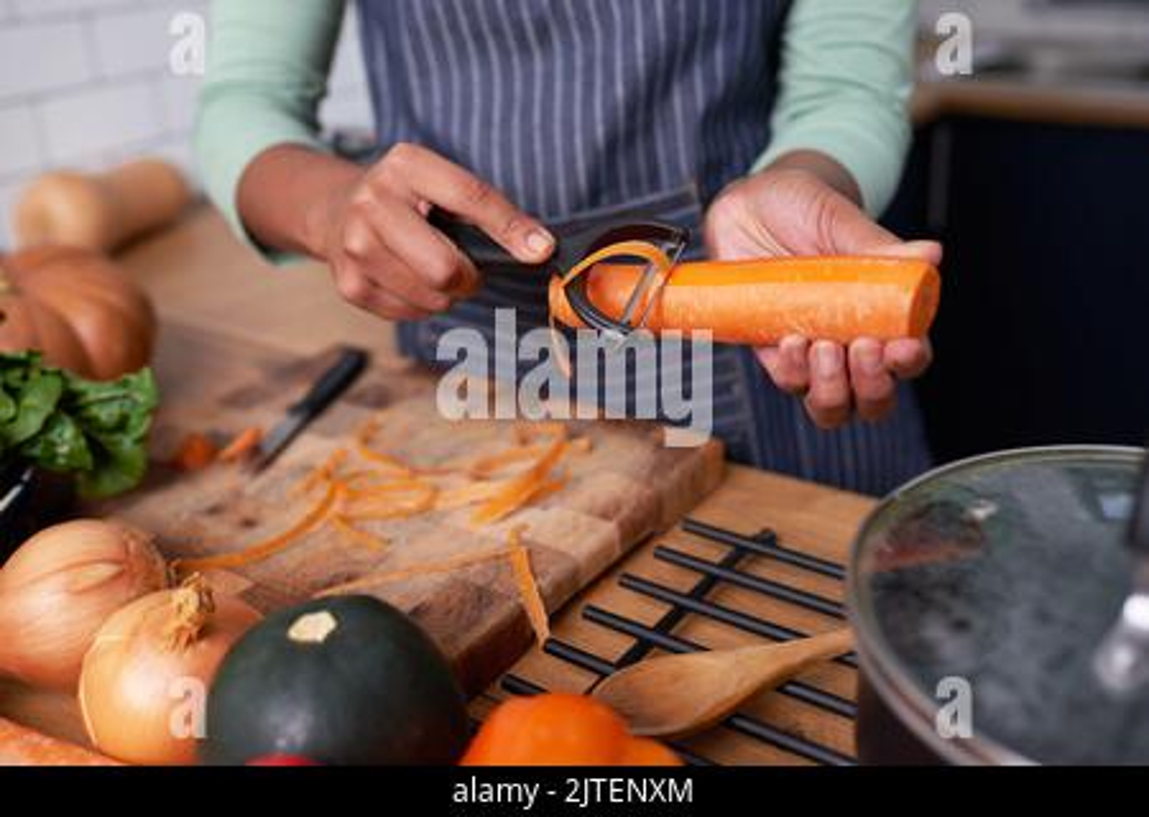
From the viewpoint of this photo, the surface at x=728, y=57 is 1.13 m away.
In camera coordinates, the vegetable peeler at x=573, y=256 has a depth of 0.91 m.
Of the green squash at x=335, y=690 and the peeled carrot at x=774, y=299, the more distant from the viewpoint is the peeled carrot.
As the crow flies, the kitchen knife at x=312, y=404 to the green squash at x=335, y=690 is 0.44 m.
